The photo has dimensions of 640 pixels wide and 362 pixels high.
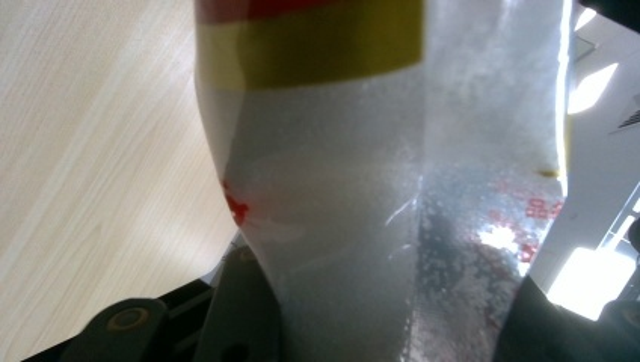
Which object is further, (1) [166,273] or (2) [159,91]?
(1) [166,273]

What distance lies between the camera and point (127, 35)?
201 mm

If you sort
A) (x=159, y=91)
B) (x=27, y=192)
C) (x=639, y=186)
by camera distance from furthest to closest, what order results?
(x=639, y=186) > (x=159, y=91) > (x=27, y=192)

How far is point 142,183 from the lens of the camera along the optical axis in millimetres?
302

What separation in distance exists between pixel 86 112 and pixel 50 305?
0.192m

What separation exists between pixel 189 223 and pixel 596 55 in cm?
250.8

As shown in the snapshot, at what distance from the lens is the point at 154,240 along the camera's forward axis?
384 mm

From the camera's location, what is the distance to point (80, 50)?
0.591 feet

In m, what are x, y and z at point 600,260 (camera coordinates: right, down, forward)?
(1.537, 0.436, 1.784)

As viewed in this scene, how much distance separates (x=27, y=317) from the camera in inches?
10.47

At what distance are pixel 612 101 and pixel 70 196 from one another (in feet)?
8.383

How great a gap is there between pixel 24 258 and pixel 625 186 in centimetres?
247.4

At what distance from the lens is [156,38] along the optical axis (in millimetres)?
221

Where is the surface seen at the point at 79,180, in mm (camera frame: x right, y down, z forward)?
(-172, 0, 233)

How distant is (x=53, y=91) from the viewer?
180 mm

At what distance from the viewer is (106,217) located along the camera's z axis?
0.284 meters

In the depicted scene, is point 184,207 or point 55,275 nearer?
point 55,275

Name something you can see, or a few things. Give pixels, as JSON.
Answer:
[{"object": "bag", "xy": [363, 187]}]
